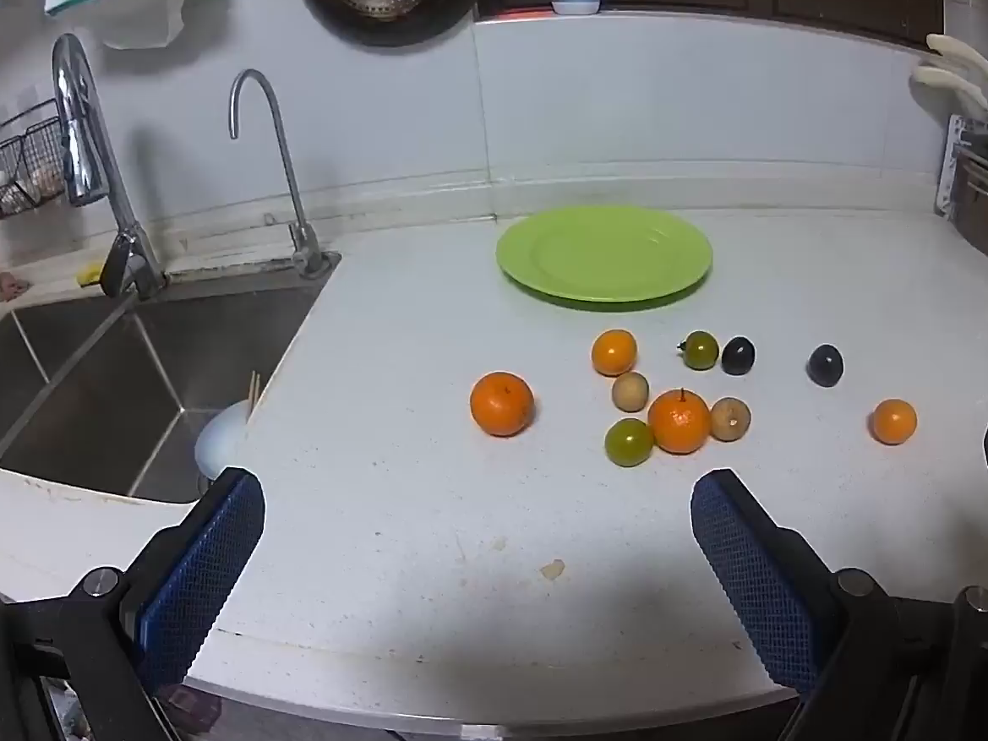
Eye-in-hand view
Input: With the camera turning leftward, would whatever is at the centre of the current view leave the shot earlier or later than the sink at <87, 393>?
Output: earlier
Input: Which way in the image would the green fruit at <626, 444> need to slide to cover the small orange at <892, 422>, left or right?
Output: right
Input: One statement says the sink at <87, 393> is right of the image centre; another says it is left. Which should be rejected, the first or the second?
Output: the first
